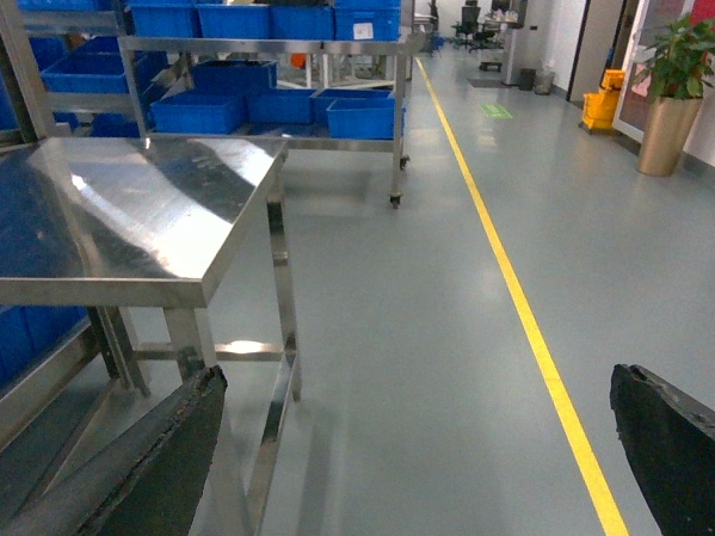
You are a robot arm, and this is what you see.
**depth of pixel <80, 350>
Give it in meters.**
1.3 m.

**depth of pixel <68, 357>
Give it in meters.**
1.3 m.

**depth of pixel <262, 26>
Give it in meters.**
2.5 m.

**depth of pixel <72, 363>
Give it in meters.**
1.3 m.

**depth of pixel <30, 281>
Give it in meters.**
0.6 m.

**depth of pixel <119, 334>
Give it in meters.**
1.3 m.

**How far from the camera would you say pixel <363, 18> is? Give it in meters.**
2.5 m.

